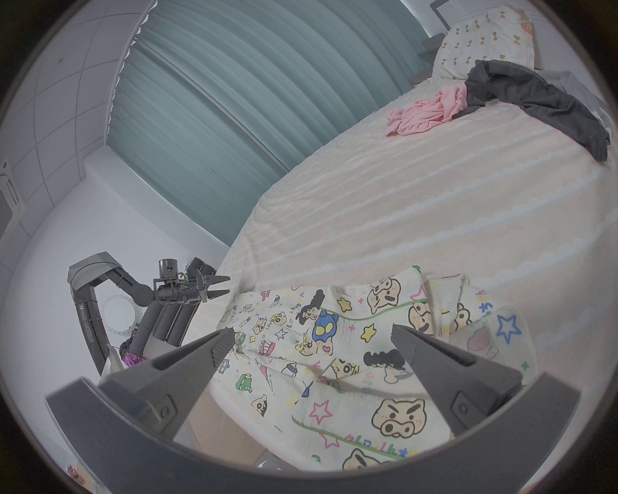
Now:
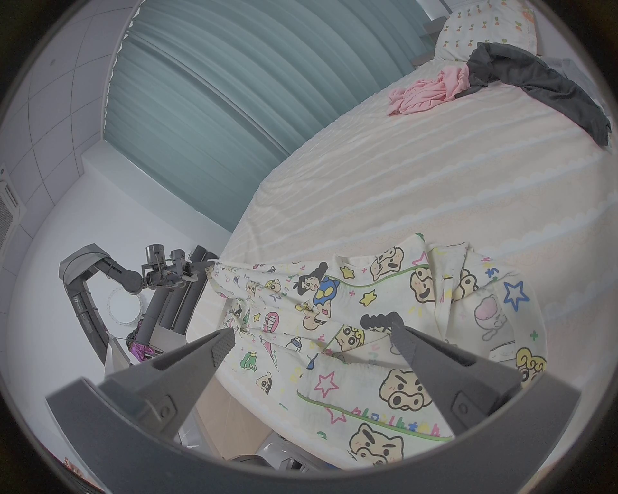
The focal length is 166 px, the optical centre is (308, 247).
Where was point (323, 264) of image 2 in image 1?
[320, 292]
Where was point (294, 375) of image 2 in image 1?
[290, 401]
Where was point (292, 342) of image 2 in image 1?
[287, 367]
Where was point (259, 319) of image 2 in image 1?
[255, 341]
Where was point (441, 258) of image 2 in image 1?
[438, 291]
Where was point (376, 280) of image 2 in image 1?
[374, 313]
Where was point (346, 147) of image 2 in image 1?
[344, 167]
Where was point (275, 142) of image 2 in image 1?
[274, 158]
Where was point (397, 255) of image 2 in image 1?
[394, 287]
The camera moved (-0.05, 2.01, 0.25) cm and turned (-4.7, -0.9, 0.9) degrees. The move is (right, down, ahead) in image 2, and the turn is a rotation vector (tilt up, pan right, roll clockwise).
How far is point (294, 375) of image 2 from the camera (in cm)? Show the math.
Same point in image 1: (290, 401)
Lens distortion: too large to triangulate
Depth: about 18.2 cm
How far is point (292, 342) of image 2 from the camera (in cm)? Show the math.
Same point in image 1: (287, 367)
Lens distortion: too large to triangulate
Depth: about 22.3 cm
